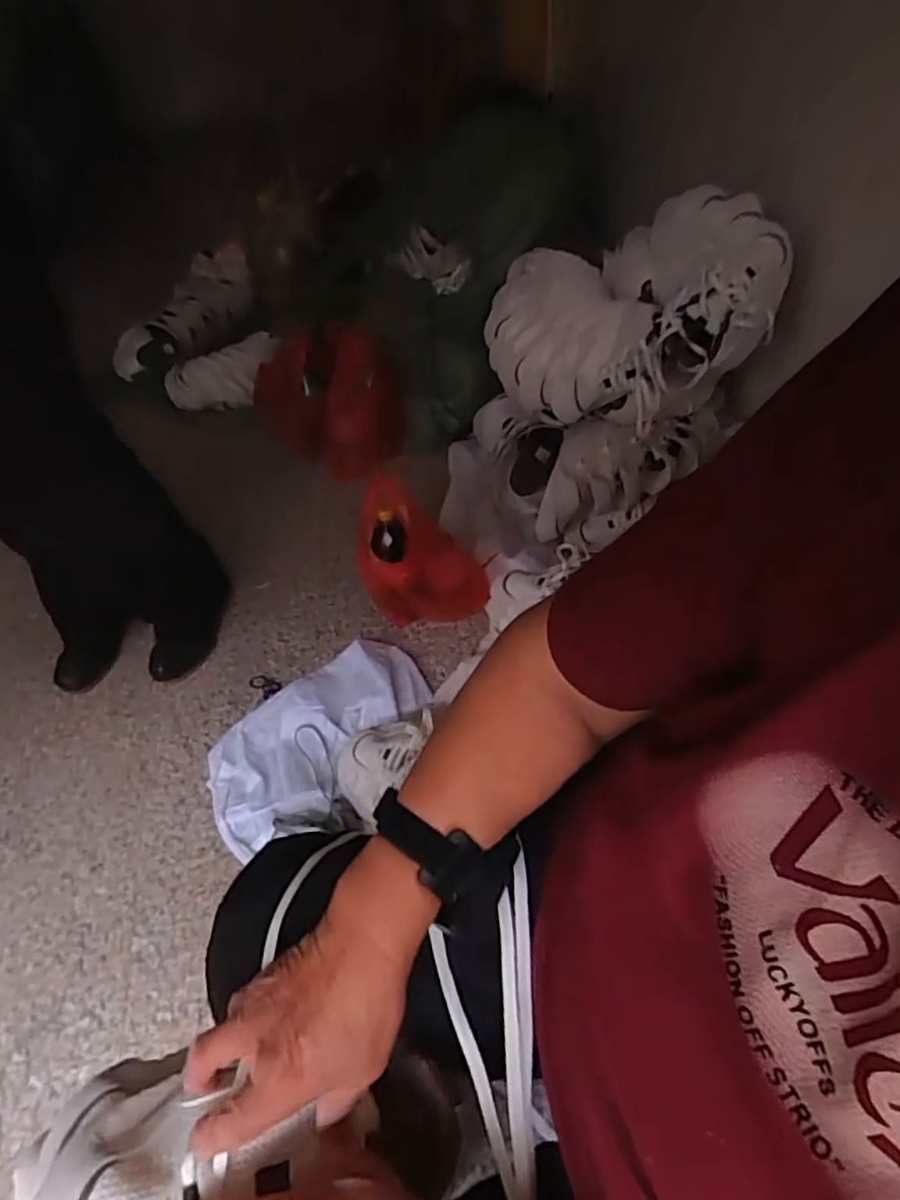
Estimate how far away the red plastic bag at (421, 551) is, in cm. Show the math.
Endpoints: (367, 488), (483, 609)
Real span ≈ 27.4 cm
Apparent span = √((483 - 367)² + (609 - 488)²) = 168 px
Focal length ≈ 610 px
Depth = focal length × real span / apparent span = 610 × 27.4 / 168 = 99.5 cm
